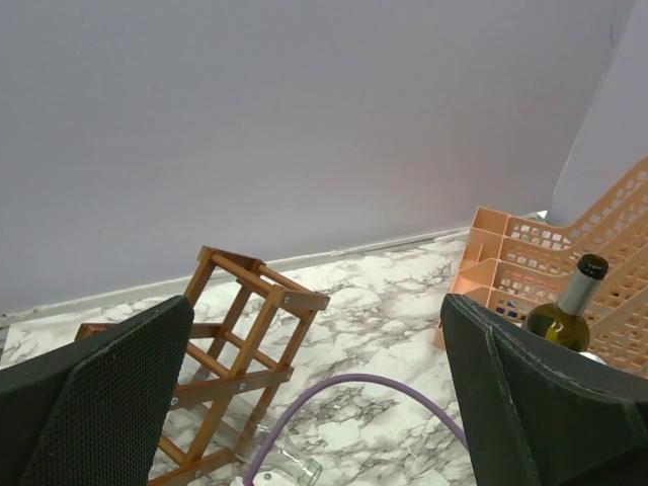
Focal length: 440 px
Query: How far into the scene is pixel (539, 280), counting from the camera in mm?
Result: approximately 754 mm
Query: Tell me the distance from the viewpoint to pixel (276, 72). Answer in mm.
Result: approximately 658 mm
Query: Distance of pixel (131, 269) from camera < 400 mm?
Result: no
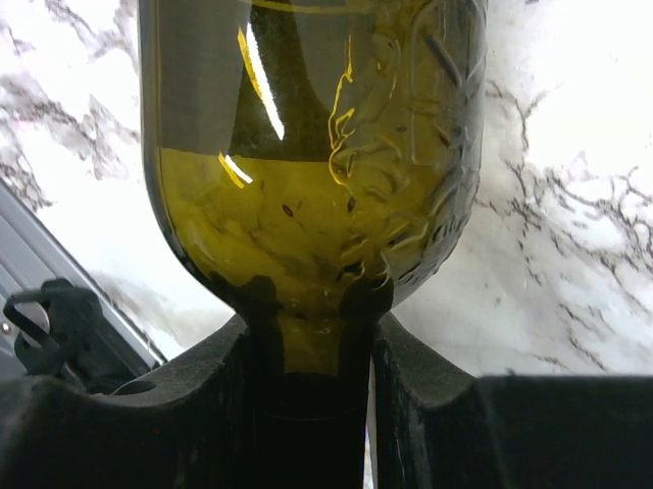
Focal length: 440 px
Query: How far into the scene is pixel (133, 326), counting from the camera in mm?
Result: approximately 260 mm
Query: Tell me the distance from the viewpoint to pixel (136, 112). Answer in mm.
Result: approximately 237 mm
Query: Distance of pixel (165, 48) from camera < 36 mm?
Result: no
